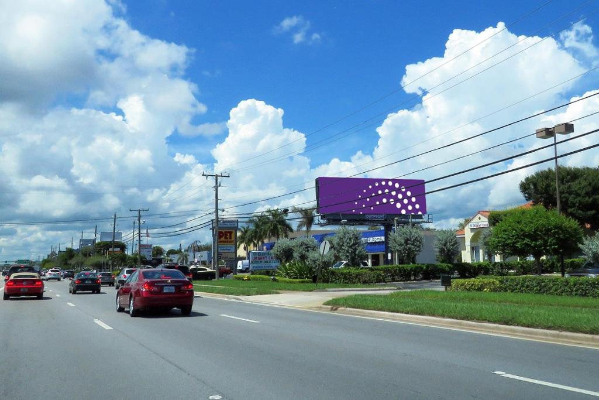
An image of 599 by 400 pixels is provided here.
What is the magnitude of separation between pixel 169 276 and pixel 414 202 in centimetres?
4933

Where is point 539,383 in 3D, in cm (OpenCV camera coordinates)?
(331, 253, 720)

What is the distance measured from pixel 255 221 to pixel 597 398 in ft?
233

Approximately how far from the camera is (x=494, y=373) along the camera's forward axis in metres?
7.82

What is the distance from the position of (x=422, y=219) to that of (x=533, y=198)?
42.7 ft

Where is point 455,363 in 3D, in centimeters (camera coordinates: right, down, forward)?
(258, 270, 859)

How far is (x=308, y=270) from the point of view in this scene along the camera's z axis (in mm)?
38344

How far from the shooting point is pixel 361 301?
61.4 feet

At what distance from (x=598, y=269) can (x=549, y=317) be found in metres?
22.0

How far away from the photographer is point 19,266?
181ft

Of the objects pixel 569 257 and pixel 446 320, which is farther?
pixel 569 257

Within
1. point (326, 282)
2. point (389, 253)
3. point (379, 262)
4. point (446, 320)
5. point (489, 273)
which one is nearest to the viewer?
point (446, 320)

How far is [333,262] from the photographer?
3922cm

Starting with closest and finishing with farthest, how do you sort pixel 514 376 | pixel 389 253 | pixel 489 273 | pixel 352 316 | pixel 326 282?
pixel 514 376
pixel 352 316
pixel 326 282
pixel 489 273
pixel 389 253

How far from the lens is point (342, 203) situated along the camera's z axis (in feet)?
168

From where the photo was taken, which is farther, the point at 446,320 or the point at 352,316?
the point at 352,316

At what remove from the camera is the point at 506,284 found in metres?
23.7

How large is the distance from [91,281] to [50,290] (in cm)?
703

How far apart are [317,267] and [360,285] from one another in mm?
4997

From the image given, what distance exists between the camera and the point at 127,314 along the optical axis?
57.6ft

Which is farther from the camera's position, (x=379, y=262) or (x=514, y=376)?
(x=379, y=262)

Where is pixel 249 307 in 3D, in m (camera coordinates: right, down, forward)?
(-1.96, 4.23, 20.50)

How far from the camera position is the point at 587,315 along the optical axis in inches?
502
